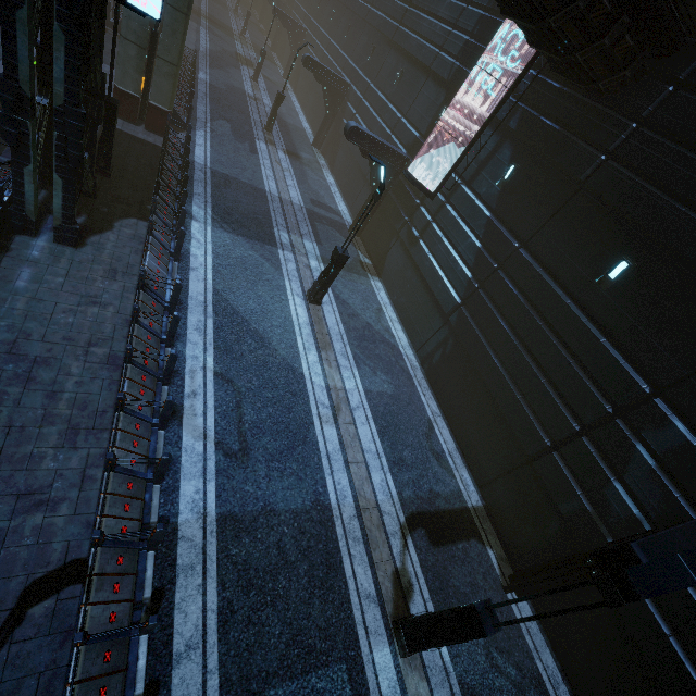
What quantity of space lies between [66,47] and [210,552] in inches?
400

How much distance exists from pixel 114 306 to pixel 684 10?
16027 mm

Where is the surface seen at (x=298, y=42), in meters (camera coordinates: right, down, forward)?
(-5.15, -31.75, 36.22)

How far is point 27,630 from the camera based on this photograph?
198 inches

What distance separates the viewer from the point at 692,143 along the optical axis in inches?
334

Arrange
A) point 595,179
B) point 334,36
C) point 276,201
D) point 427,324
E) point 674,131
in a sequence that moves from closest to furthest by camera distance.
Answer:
point 674,131 → point 595,179 → point 427,324 → point 276,201 → point 334,36

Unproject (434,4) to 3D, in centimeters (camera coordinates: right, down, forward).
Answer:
(450, -1785, 1811)

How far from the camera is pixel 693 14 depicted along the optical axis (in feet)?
27.6

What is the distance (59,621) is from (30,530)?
1.49m

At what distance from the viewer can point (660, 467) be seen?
811 cm

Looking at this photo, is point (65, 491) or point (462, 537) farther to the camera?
point (462, 537)

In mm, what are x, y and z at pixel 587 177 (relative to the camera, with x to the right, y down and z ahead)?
(7235, -5135, 10500)

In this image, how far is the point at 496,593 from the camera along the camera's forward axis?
31.5 ft

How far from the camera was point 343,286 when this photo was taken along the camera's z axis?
52.5 ft

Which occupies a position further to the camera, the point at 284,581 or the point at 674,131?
the point at 674,131

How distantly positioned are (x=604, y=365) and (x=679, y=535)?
13.6 ft

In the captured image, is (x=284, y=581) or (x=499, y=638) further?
(x=499, y=638)

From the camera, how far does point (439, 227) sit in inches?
610

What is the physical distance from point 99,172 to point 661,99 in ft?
56.1

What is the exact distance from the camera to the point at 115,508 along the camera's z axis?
5930 millimetres

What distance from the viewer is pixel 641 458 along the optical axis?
8.30 meters

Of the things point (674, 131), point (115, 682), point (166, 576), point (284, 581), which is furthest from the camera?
point (674, 131)

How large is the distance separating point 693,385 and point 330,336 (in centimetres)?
1009
